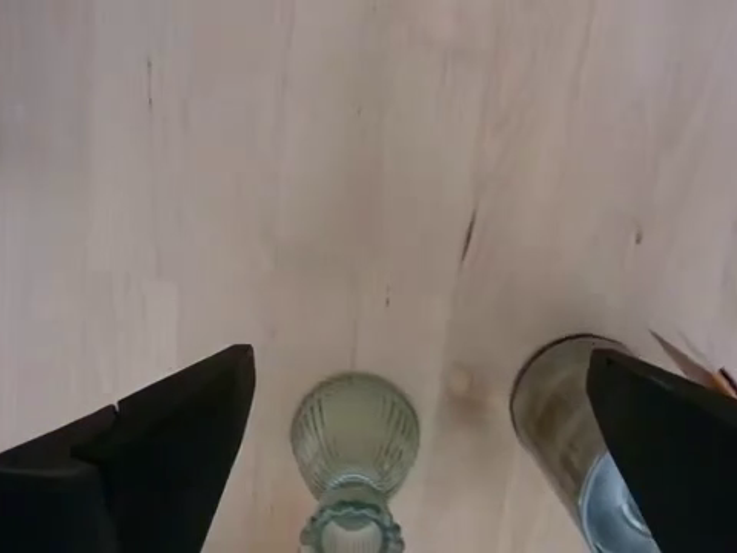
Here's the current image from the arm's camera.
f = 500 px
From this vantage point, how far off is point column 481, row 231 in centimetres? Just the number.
25.4
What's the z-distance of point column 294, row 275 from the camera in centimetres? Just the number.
25.6
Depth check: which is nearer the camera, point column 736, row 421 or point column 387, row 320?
point column 736, row 421
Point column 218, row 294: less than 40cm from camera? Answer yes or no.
yes
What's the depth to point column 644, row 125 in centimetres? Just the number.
24.8
